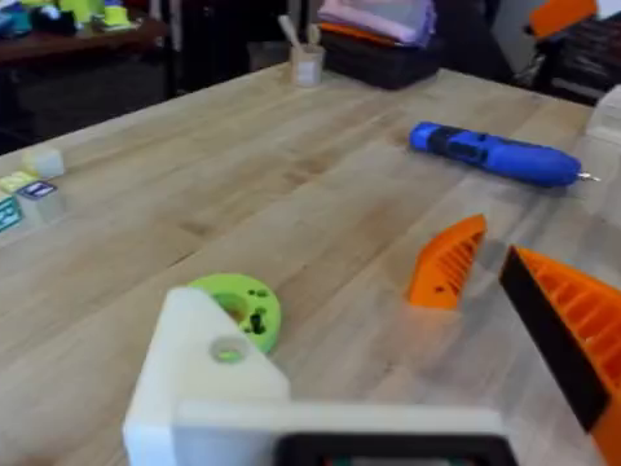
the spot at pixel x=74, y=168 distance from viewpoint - 55.1 centimeters
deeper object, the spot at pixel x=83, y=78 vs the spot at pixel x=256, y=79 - The spot at pixel x=83, y=78
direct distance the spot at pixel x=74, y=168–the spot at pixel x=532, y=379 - 52.1 centimeters
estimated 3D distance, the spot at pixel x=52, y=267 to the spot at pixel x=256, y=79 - 53.8 centimeters
